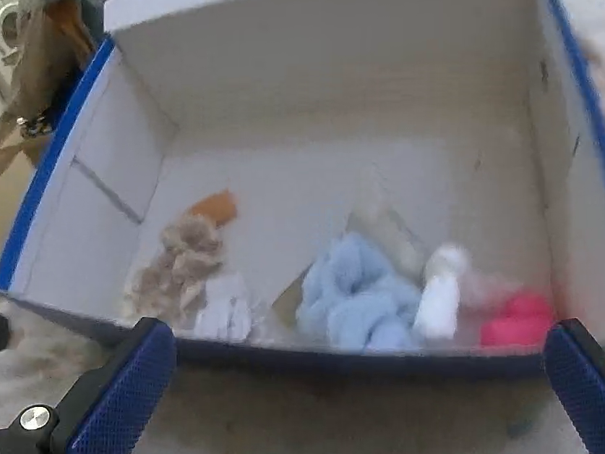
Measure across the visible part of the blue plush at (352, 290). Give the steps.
Physical size ≈ 6.8 cm
Endpoints: (302, 288), (420, 295)
Apparent size = sqrt((420 - 302)^2 + (295 - 288)^2) = 118 px
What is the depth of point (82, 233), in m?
0.281
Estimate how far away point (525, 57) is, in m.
0.309
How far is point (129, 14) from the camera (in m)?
0.337
